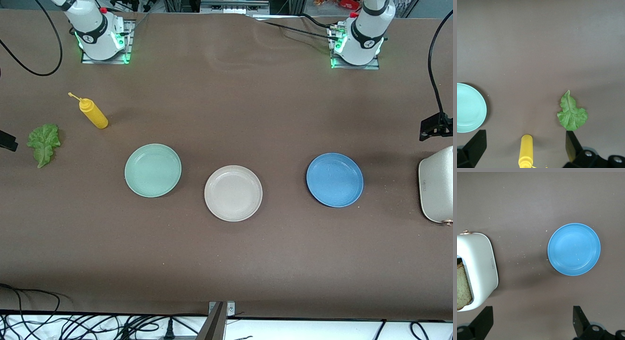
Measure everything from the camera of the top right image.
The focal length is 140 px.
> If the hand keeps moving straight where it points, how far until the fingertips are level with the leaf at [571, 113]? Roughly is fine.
About 0.37 m along the axis.
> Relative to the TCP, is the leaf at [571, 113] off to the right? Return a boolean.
True
